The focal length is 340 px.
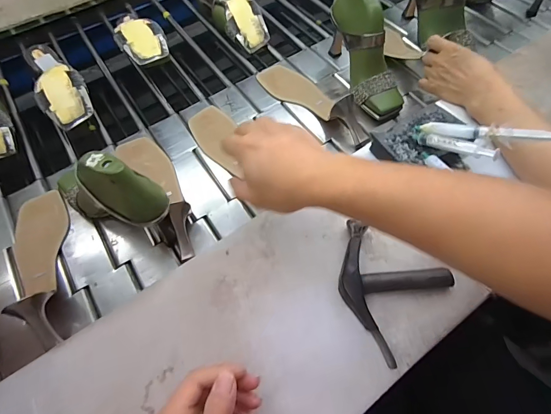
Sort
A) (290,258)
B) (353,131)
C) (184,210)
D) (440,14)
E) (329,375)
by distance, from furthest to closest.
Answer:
(440,14) > (353,131) > (184,210) > (290,258) > (329,375)

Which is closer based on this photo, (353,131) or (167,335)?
(167,335)

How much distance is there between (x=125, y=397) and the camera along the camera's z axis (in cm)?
36.9

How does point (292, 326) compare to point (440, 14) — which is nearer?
point (292, 326)

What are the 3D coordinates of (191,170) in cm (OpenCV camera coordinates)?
(-14.5, -6.3, 57.3)

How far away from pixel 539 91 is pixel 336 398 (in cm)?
58.5

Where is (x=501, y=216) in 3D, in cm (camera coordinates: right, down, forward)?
(15.0, 0.6, 23.0)

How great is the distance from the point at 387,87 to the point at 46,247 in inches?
24.17

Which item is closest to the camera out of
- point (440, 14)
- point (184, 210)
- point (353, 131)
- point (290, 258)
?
point (290, 258)

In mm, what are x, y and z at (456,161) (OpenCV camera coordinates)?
(269, -69, 509)

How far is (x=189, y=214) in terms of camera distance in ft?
1.724

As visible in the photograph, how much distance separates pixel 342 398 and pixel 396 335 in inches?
3.60

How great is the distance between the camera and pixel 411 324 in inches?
15.85

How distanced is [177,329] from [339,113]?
410mm

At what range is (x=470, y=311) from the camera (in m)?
0.413

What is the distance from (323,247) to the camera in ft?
1.472

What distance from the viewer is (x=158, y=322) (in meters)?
0.405

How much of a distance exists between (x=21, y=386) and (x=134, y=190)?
0.799 feet

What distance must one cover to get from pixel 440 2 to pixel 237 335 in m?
0.699

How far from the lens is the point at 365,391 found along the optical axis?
1.236 feet

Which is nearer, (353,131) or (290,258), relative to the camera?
(290,258)

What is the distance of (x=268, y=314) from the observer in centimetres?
41.2

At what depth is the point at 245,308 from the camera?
41.4 centimetres
